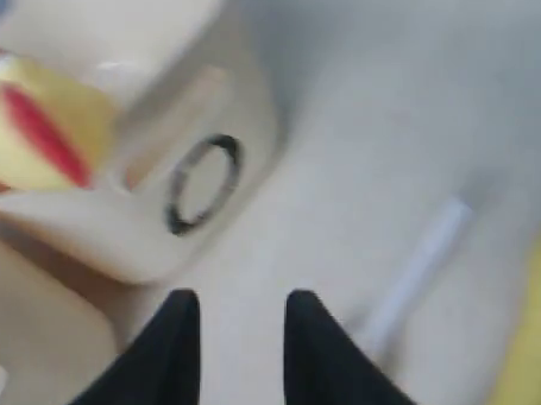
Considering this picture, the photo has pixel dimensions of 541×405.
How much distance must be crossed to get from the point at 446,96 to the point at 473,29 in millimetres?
60

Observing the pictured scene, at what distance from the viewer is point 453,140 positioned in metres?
0.360

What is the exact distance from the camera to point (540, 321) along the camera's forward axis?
25.6cm

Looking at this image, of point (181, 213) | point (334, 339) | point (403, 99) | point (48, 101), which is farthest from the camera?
point (403, 99)

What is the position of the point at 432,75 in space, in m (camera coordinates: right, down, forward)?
(0.107, -0.084, 0.392)

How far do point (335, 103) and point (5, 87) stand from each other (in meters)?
0.289

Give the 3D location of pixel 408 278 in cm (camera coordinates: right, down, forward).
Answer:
(7.4, 4.1, 32.5)

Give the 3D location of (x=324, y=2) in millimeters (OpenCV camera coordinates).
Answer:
(43, -160, 466)

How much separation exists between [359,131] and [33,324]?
0.230 metres

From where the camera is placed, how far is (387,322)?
316 mm

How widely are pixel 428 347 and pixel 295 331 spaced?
220mm

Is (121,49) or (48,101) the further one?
(121,49)

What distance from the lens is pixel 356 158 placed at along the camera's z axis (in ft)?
1.236

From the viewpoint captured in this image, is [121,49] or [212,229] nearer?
[212,229]

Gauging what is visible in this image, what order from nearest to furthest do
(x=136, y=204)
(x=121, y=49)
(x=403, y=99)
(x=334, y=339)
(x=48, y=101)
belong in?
(x=334, y=339) < (x=48, y=101) < (x=136, y=204) < (x=403, y=99) < (x=121, y=49)

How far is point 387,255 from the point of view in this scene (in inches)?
13.21

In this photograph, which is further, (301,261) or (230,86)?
(301,261)

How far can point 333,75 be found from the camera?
0.421 m

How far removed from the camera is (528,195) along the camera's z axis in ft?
1.075

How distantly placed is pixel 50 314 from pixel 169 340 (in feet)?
0.695

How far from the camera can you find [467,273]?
1.037ft

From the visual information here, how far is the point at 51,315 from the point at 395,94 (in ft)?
0.831

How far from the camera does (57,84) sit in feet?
0.512
